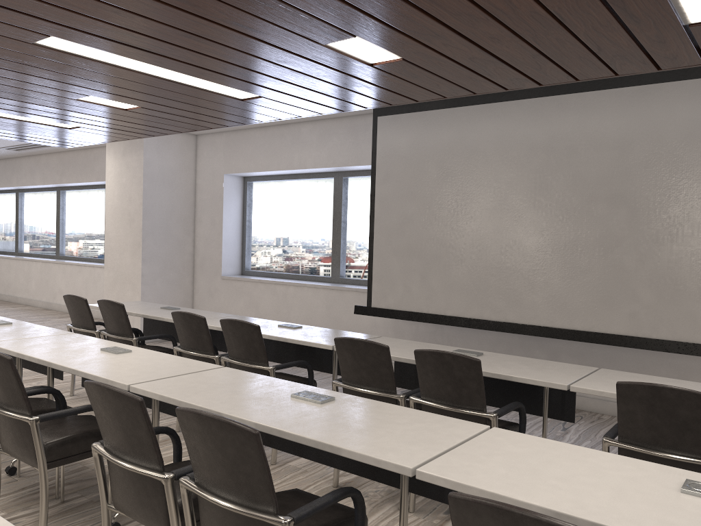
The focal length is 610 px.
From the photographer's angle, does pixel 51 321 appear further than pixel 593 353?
Yes

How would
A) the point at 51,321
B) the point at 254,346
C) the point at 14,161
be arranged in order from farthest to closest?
1. the point at 14,161
2. the point at 51,321
3. the point at 254,346

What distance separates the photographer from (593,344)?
548 centimetres

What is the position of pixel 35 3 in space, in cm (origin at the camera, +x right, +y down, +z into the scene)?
(-136, -113, 263)

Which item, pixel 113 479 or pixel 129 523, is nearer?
pixel 113 479

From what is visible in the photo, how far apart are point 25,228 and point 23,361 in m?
9.53

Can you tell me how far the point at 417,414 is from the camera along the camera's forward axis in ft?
8.07

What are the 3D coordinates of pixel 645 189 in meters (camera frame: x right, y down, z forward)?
(2.25, -0.56, 4.63)

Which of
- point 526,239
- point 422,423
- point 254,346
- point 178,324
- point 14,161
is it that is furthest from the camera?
point 14,161

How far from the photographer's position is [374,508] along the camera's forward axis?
3.36m

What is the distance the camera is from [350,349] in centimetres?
341

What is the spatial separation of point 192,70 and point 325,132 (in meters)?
3.78

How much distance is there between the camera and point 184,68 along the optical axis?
3.61m

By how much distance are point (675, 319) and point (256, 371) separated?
3.09 m

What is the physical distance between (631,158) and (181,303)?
6282 mm

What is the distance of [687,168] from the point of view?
4453 mm

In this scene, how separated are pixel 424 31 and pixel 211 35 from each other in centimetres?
104

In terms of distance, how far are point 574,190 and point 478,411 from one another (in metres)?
2.62

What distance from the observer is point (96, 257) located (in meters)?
11.2

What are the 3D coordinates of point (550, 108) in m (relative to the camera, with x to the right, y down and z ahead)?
(1.67, -1.29, 5.06)

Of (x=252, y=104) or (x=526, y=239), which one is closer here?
(x=252, y=104)

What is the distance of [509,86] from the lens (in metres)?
3.79

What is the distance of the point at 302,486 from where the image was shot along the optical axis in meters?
3.62
